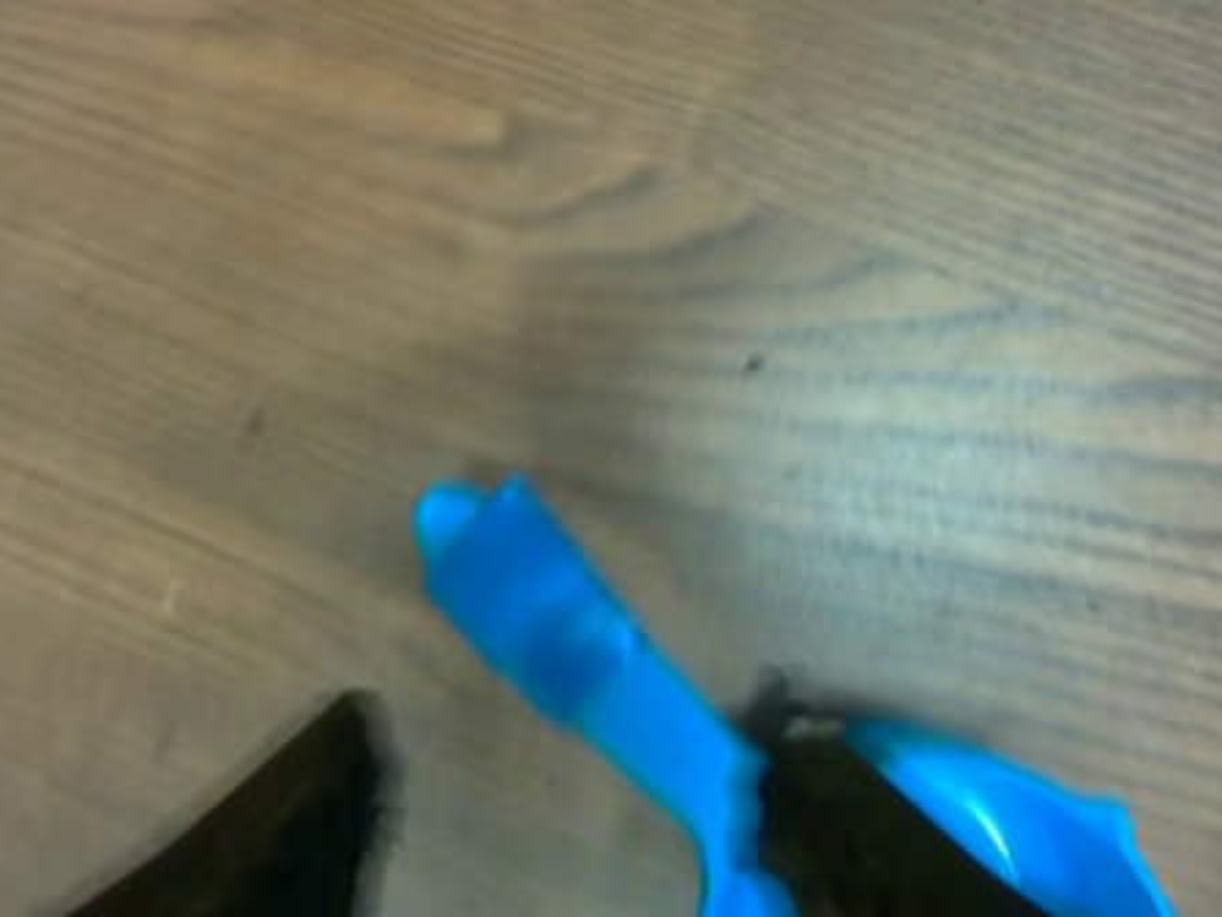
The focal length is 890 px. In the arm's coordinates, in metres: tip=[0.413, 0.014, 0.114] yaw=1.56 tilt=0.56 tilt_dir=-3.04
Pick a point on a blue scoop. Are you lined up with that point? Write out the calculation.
Blue scoop: at (519, 590)
Going straight down, the gripper lands at: (614, 617)
Error right in the image ≈ -0.023 m
Error up in the image ≈ 0.007 m
Image right, in the arm's axes = (cos(yaw), sin(yaw)) = (cos(1.56), sin(1.56)) = (0.011, 1.000)
Image up, in the arm's axes = (-sin(yaw), cos(yaw)) = (-1.000, 0.011)
Move = error right × image right + error up × image up = -0.023 × (0.011, 1.000) + 0.007 × (-1.000, 0.011) = (-0.007, -0.023) m
Target = tip + move = (0.413, 0.014) + (-0.007, -0.023) = (0.406, -0.009) m
Length of the move = √((-0.007)² + (-0.023)²) = 0.024 m
Lined up (within 0.02 m)? 0.024 ≥ 0.02, so no
